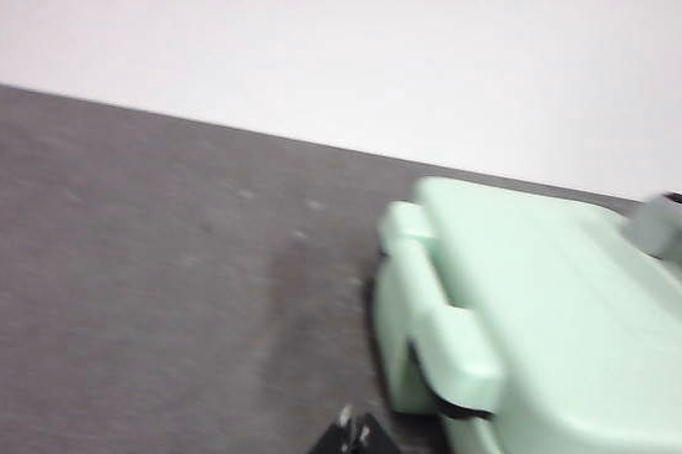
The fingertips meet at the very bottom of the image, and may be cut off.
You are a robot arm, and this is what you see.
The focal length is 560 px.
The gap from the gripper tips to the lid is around one hundred thirty-seven millimetres.
